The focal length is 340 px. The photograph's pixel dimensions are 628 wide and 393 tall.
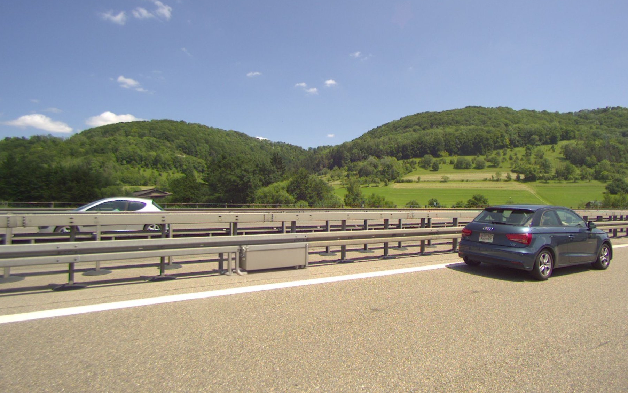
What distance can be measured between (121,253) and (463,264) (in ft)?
21.9

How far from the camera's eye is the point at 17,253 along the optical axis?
5136 mm

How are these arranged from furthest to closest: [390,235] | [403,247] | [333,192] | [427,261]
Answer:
[333,192], [403,247], [390,235], [427,261]

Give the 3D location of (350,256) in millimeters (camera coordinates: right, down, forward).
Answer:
(940, 1473, 8805)

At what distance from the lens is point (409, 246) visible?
35.9 feet

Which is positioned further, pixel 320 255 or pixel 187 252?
pixel 320 255

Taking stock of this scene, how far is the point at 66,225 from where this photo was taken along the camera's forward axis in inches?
223

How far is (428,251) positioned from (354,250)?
212 cm

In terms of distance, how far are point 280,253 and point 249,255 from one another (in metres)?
0.81

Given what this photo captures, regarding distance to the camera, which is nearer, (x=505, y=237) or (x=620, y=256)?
(x=505, y=237)

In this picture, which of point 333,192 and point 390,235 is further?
point 333,192

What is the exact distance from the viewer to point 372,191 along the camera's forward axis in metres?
76.0

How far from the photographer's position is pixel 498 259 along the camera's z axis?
6147 mm

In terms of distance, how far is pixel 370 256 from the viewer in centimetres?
849

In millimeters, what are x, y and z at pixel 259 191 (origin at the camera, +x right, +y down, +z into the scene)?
(-10552, -886, 66551)

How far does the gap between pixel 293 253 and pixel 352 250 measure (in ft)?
5.56

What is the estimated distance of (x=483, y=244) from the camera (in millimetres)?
6459

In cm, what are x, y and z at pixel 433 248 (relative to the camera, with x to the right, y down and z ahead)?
(359, 150, 1024)

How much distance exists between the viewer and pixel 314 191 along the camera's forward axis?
224 feet

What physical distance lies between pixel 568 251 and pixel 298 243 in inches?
223

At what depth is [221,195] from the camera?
262 ft

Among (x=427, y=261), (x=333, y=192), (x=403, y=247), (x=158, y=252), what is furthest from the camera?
(x=333, y=192)

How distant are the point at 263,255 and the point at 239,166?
235 feet
